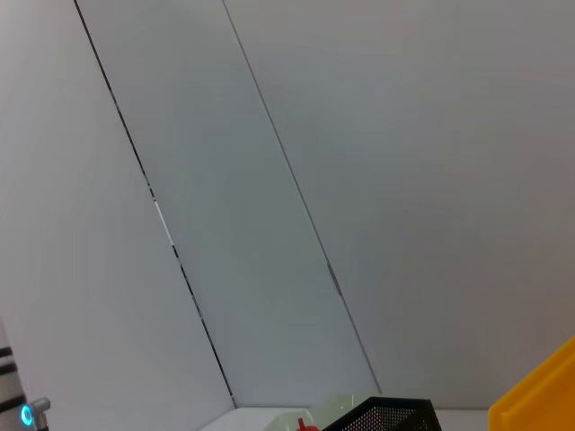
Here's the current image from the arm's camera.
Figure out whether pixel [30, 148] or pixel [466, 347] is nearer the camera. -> pixel [466, 347]
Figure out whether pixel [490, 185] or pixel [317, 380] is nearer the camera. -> pixel [490, 185]
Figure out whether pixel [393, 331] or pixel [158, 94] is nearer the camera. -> pixel [393, 331]
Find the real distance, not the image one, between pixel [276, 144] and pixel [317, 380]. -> about 36.6 cm
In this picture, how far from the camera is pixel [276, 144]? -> about 75.8 cm
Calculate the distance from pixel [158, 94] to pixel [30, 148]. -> about 23.7 cm
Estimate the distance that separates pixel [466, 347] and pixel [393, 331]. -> about 10.2 cm
